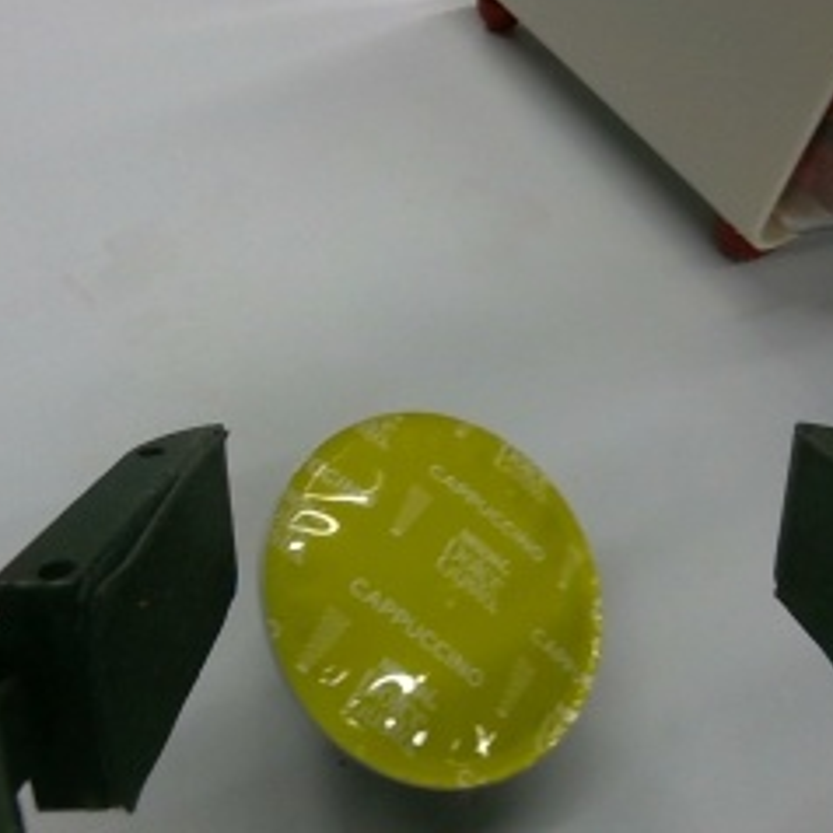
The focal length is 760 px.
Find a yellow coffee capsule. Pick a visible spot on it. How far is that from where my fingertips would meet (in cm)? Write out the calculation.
Where the fingertips would meet: at (513, 463), depth ≈ 11.4 cm
Yellow coffee capsule: at (435, 600), depth ≈ 11.2 cm
Ahead = object depth − fingertip depth = 11.2 − 11.4 = -0.2 cm
Right of the fingertips ≈ -1.1 cm
Down from the fingertips ≈ 2.0 cm
Total distance = √(ahead² + right² + down²) = √((-0.2)² + (-1.1)² + 2.0²) = 2.3 cm
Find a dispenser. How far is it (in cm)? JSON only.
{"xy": [757, 99], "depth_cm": 16.1}
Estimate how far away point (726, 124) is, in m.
0.172
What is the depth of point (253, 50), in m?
0.243
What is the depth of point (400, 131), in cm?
22.4
